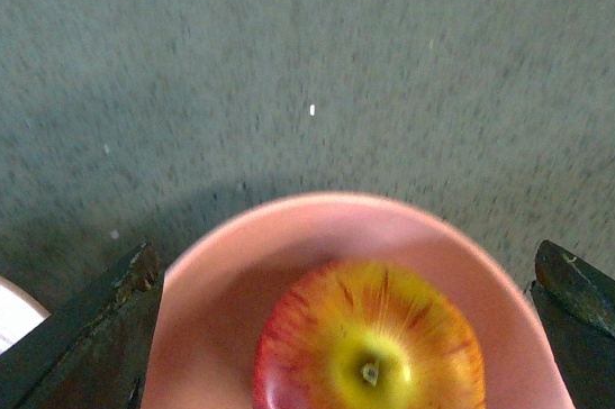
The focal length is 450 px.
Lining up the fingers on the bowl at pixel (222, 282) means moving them 3.5 cm to the left and 4.7 cm down.
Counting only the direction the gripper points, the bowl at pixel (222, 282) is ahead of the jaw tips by 3.4 cm.
